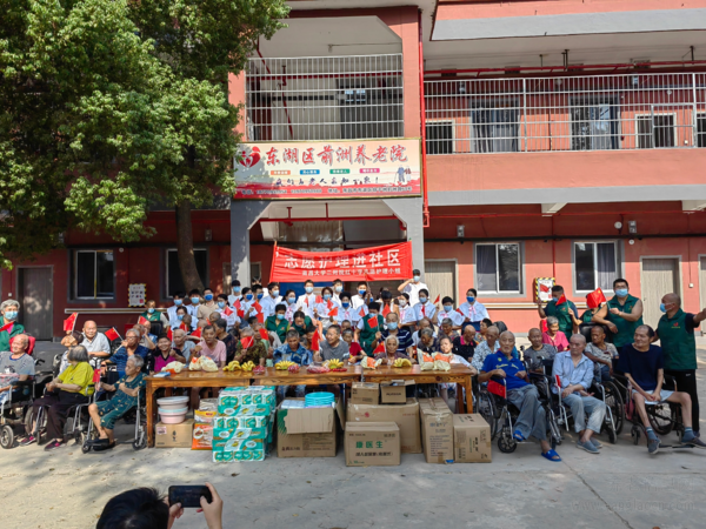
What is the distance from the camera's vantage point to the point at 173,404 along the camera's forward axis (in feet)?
20.5

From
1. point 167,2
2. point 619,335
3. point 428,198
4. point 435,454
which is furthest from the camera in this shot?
point 428,198

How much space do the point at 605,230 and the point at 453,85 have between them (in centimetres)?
600

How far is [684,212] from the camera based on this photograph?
45.3 ft

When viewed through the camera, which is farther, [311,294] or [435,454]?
[311,294]

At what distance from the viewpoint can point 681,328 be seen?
6180mm

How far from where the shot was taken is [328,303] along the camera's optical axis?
1012 centimetres

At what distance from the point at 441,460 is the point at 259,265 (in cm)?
973

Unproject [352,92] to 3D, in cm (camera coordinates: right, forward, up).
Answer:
(-2, 1360, 467)

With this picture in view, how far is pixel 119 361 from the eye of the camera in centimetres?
718

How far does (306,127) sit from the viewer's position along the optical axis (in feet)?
45.4

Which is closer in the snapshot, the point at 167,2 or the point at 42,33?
the point at 42,33

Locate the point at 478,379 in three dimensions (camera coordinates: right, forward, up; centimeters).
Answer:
(162, 649, -148)

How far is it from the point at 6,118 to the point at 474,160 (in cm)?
982

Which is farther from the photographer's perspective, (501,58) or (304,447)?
(501,58)

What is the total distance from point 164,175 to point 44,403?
4563 millimetres

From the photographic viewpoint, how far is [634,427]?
238 inches

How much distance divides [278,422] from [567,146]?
1185cm

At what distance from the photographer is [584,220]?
14.1m

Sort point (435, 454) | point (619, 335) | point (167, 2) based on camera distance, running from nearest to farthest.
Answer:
point (435, 454) → point (619, 335) → point (167, 2)

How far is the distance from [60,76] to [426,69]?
10004 millimetres

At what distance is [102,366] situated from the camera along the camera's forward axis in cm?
733

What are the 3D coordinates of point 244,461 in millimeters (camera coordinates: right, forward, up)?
(-1234, 5695, -2234)
